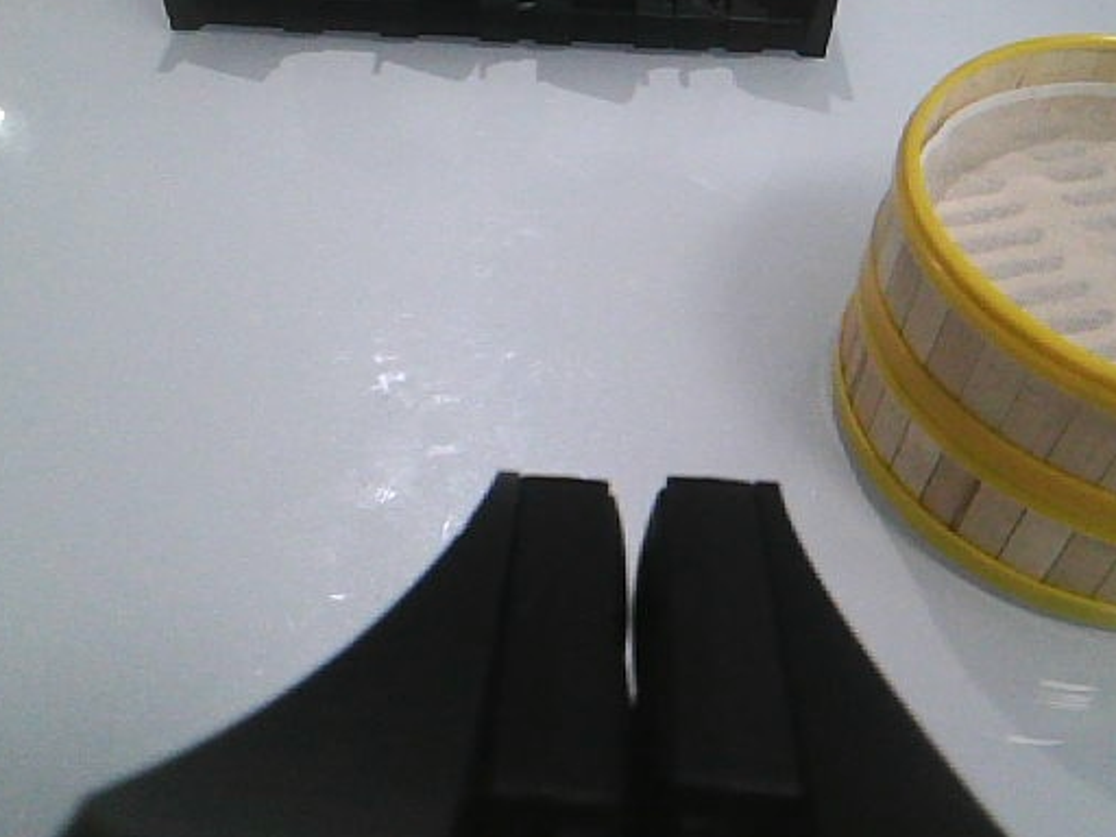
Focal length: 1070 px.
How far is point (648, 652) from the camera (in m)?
0.092
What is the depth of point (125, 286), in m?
0.505
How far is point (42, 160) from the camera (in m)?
0.562
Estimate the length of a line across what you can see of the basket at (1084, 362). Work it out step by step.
Real span ≈ 24.5 cm
Edge pixels: (1083, 38), (1083, 620)
Span in pixels = 620 - 38 = 582 px
